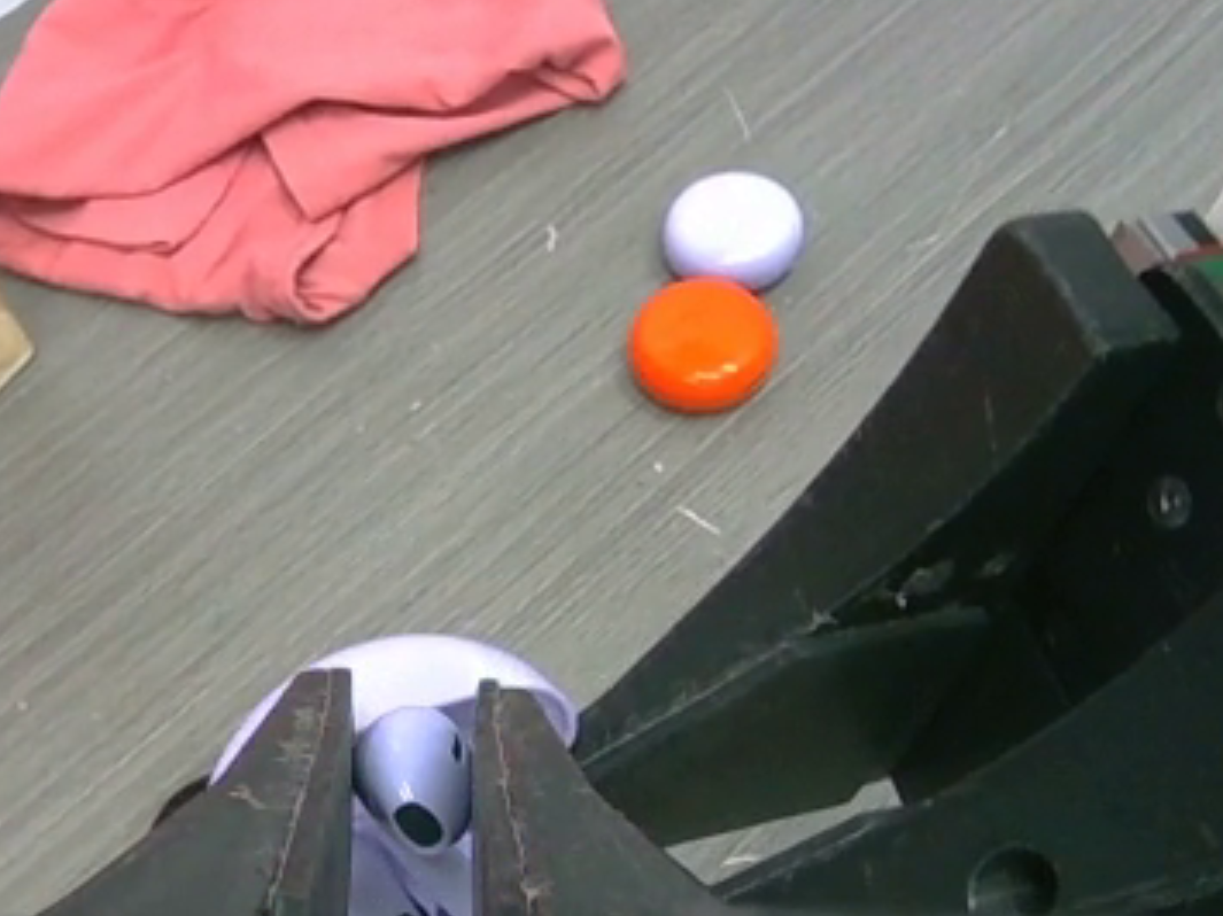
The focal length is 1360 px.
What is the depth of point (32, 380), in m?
0.528
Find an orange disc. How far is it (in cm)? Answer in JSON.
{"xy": [697, 346], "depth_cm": 45.3}
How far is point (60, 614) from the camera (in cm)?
47.3
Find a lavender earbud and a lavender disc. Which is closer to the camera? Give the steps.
Lavender earbud: pixel (415, 776), depth ≈ 15.0 cm
Lavender disc: pixel (738, 232), depth ≈ 47.2 cm
Comparison: 15.0 < 47.2
Closer to the camera: lavender earbud
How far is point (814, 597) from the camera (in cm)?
16.3
